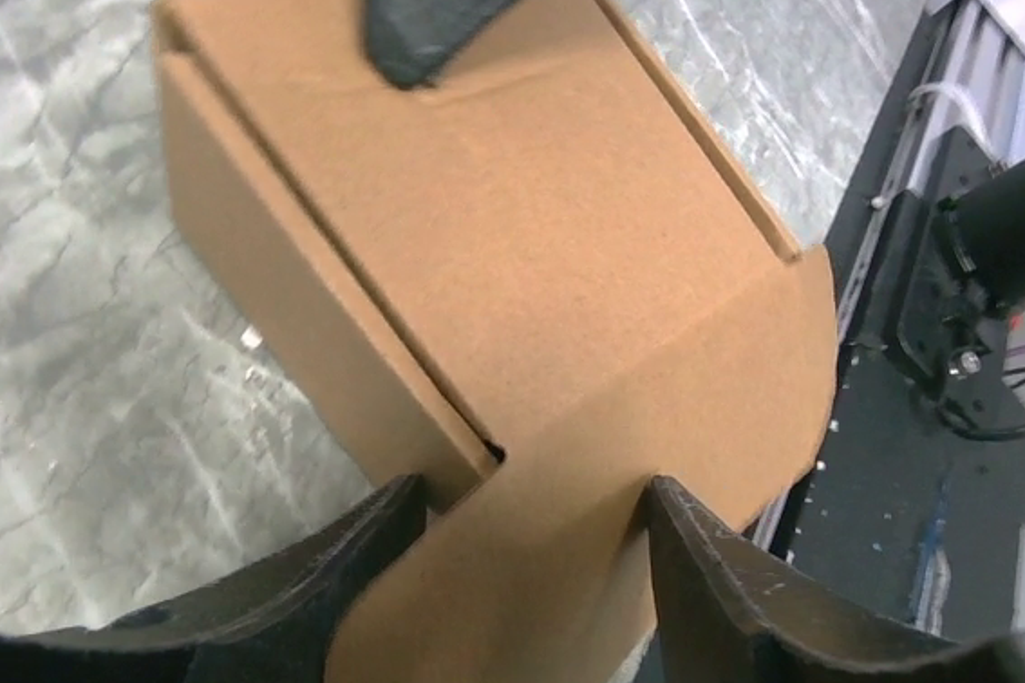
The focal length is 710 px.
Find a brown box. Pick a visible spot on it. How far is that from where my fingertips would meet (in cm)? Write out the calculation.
Where the fingertips would meet: pixel (533, 491), depth ≈ 14.9 cm
Brown box: pixel (521, 257), depth ≈ 14.1 cm
Ahead = object depth − fingertip depth = 14.1 − 14.9 = -0.8 cm
Right of the fingertips ≈ -0.2 cm
Down from the fingertips ≈ -4.8 cm
Total distance = √(ahead² + right² + down²) = √((-0.8)² + (-0.2)² + (-4.8)²) = 4.9 cm
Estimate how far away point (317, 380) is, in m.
0.159
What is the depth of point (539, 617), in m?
0.130
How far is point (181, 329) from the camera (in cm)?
16.2
